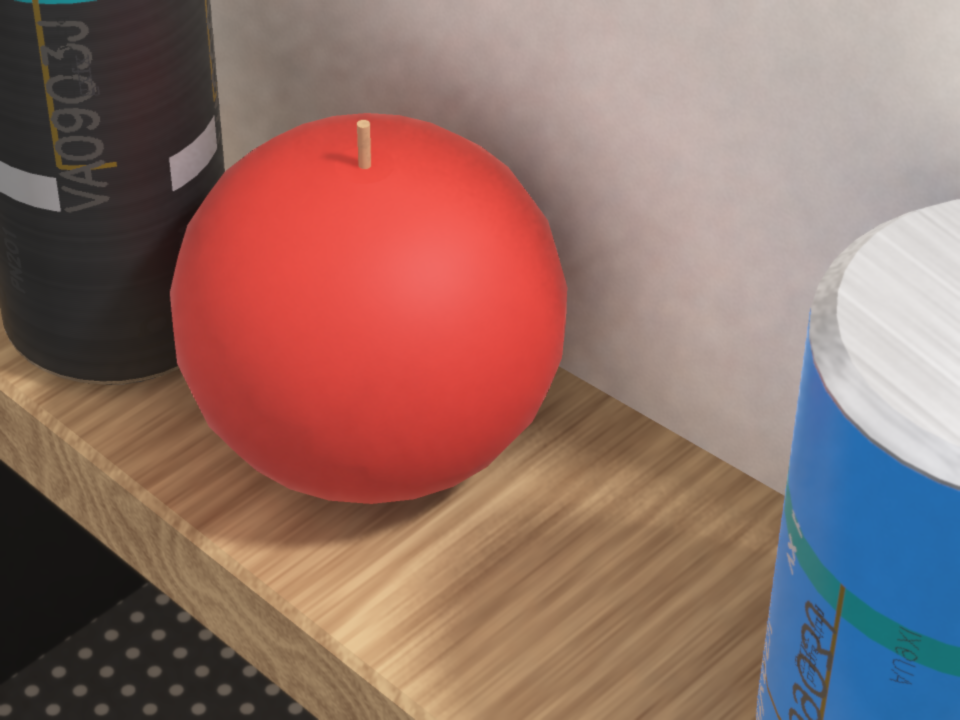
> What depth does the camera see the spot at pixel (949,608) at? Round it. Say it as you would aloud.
Thirty-eight centimetres.
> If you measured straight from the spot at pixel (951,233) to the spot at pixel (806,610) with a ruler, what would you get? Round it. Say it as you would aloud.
Seven centimetres.
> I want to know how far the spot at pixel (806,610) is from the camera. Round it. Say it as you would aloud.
Forty-one centimetres.
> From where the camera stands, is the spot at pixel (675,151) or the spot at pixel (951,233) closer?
The spot at pixel (951,233).
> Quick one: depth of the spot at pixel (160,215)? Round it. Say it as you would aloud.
Fifty centimetres.
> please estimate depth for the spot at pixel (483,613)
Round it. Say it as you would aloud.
Forty-eight centimetres.
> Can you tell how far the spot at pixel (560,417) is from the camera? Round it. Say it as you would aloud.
Fifty-two centimetres.
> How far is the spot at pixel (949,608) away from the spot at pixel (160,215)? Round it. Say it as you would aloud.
Twenty centimetres.
